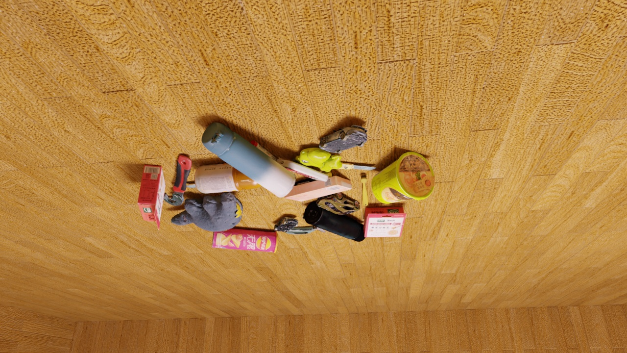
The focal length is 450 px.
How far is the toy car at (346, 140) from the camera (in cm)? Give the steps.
Edges: (319, 146), (366, 133)
True span parallel to the image plane: about 10.4 cm
Span in the image = sqrt((366 - 319)^2 + (146 - 133)^2) = 49 px
Depth = focal length * true span / span in the image = 450 * 10.4 / 49 = 95.5 cm
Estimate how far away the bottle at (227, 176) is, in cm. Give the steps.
Edges: (195, 188), (256, 182)
True span parallel to the image plane: about 14.4 cm
Span in the image = sqrt((256 - 195)^2 + (188 - 182)^2) = 61 px
Depth = focal length * true span / span in the image = 450 * 14.4 / 61 = 106.2 cm
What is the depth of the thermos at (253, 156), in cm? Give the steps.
Edges: (204, 130), (292, 189)
True span parallel to the image plane: about 22.5 cm
Span in the image = sqrt((292 - 204)^2 + (189 - 130)^2) = 106 px
Depth = focal length * true span / span in the image = 450 * 22.5 / 106 = 95.5 cm
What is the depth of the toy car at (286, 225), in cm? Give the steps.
Edges: (275, 224), (297, 224)
True span parallel to the image plane: about 7.0 cm
Span in the image = 297 - 275 = 22 px
Depth = focal length * true span / span in the image = 450 * 7.0 / 22 = 143.2 cm
